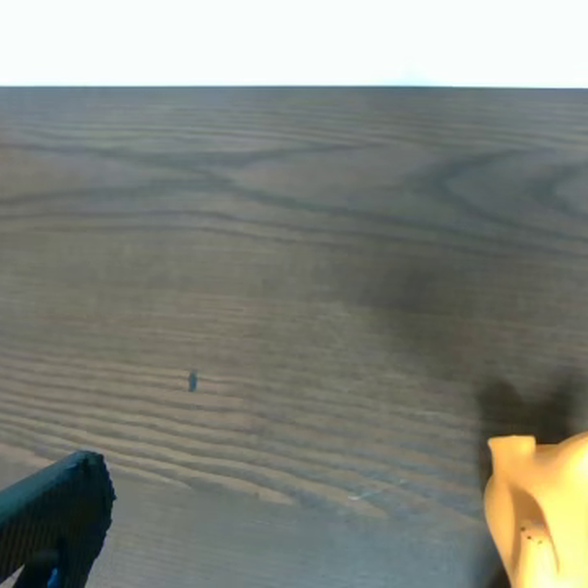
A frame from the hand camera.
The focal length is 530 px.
The sideways correction needed to align the end effector with the yellow toy @ column 556, row 547 is 10.0 centimetres to the right.
To bring the jaws onto the yellow toy @ column 556, row 547 vertically in the wrist view, the gripper should travel 15.2 centimetres down.
Counting only the direction the gripper points, the yellow toy @ column 556, row 547 is ahead of the jaw tips by 10.6 centimetres.
